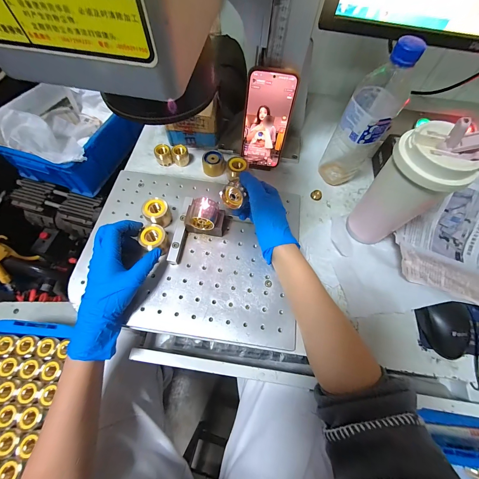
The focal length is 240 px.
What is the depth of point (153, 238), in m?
0.35
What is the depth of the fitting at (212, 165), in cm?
45.3
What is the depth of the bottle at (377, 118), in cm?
37.7
